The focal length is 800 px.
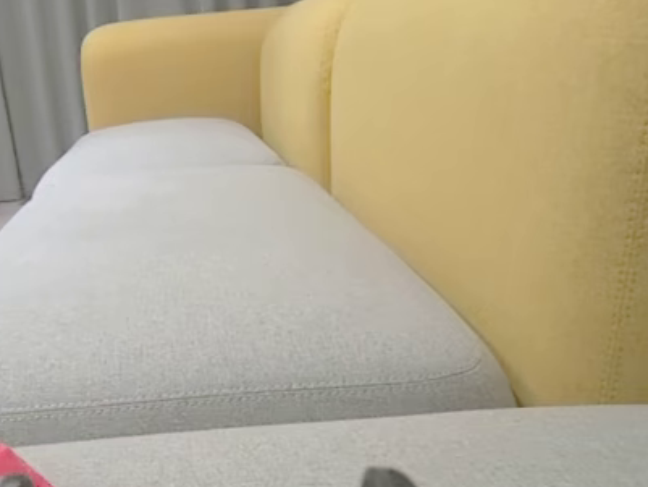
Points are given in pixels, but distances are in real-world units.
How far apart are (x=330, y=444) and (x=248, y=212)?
681mm

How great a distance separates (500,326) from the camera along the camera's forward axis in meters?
0.728

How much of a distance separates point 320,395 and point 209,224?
18.04 inches

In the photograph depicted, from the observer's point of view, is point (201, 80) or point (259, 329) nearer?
point (259, 329)

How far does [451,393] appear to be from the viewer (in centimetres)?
62.7

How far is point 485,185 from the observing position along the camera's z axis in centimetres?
79.0

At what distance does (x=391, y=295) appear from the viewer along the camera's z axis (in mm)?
768

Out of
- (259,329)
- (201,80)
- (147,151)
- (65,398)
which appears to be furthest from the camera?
(201,80)

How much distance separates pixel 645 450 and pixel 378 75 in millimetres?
883

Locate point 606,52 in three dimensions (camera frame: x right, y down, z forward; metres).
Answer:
(0.182, -0.120, 0.603)

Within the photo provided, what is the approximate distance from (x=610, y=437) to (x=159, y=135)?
190.7cm

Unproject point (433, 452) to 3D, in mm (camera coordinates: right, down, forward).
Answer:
(57, 106, 410)

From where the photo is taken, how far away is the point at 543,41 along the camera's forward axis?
690 mm

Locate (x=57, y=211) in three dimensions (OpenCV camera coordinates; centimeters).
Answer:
(-38.3, -5.1, 114.7)

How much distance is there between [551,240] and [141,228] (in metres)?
0.506

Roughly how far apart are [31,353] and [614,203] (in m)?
0.441

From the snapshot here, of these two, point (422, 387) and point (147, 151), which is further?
point (147, 151)

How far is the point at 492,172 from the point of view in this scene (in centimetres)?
77.6

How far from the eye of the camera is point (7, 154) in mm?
3521

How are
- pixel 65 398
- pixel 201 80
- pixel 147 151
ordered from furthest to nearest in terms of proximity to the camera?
pixel 201 80 → pixel 147 151 → pixel 65 398

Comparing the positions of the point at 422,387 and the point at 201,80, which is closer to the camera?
the point at 422,387

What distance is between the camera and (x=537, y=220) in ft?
2.218

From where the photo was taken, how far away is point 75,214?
1.117m
